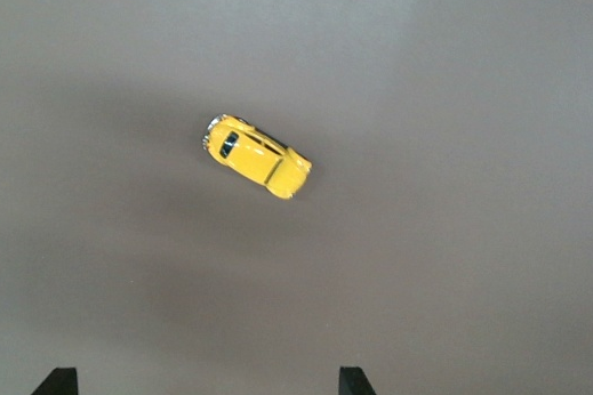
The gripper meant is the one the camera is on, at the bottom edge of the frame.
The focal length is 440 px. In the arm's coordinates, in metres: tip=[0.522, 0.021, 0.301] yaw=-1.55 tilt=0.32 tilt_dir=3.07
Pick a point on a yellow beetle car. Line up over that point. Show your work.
Yellow beetle car: pixel (238, 146)
Going straight down, the gripper lands at: (234, 157)
Gap right in the picture: about 0.003 m
Gap up in the picture: about 0.011 m
Picture right, in the arm's axes = (cos(yaw), sin(yaw)) = (cos(-1.55), sin(-1.55)) = (0.021, -1.000)
Picture up, in the arm's axes = (-sin(yaw), cos(yaw)) = (1.000, 0.021)
Move = gap right * picture right + gap up * picture up = 0.003 * (0.021, -1.000) + 0.011 * (1.000, 0.021) = (0.011, -0.003) m
Target = tip + move = (0.522, 0.021) + (0.011, -0.003) = (0.533, 0.018) m
Distance to move = sqrt(0.011^2 + (-0.003)^2) = 0.011 m
Already lined up (within 0.02 m)? 0.011 < 0.02, so yes
